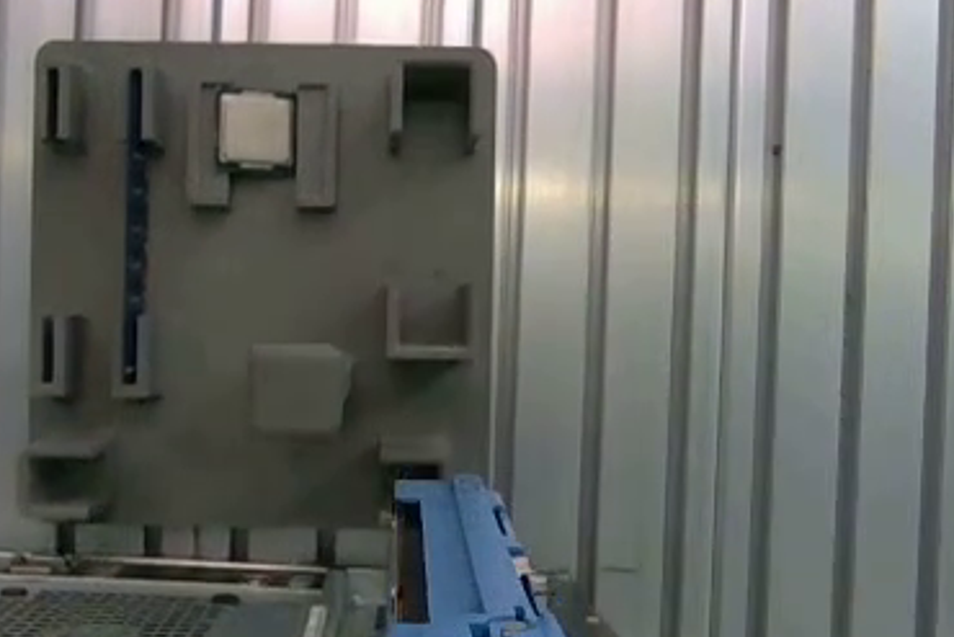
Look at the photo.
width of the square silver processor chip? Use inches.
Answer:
1.2 inches
